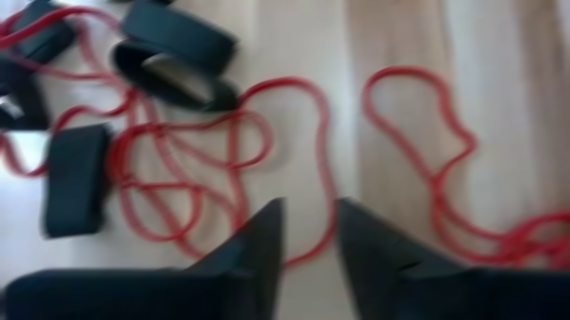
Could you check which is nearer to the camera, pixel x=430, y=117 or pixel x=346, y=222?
Pixel x=346, y=222.
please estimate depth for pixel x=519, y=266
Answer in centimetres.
10.7 centimeters.
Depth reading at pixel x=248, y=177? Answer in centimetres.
12.9 centimeters.
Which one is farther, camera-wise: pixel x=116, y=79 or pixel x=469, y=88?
Pixel x=116, y=79.
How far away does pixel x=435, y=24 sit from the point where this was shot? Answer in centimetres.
12.7 centimeters.
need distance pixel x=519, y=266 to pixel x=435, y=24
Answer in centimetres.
10.5 centimeters.
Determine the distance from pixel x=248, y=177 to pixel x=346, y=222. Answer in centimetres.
5.4 centimeters.
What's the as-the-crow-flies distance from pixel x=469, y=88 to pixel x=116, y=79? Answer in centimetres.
16.6 centimeters.
